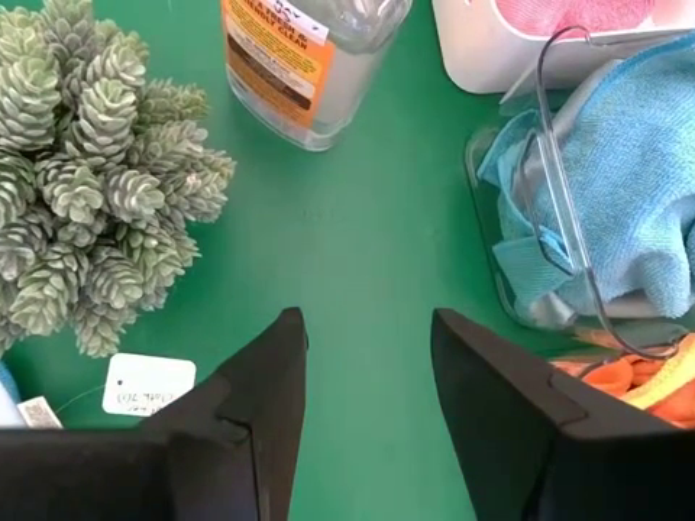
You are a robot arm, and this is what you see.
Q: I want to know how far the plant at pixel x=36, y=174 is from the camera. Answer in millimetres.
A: 163 millimetres
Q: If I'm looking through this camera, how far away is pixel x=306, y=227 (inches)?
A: 12.3 inches
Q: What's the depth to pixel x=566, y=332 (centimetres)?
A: 30.0 centimetres
